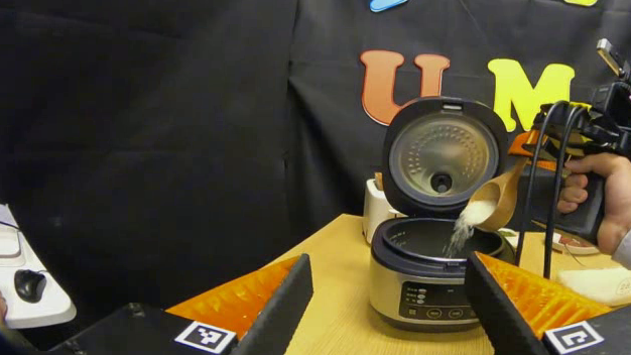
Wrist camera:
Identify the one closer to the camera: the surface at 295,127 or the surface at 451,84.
The surface at 451,84.
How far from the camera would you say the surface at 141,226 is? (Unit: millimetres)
~810mm.
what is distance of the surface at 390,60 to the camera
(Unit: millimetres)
~1018mm.
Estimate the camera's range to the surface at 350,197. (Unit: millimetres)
~1148mm.
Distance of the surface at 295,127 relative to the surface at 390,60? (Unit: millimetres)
~438mm.
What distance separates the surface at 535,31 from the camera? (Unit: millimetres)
~826mm.
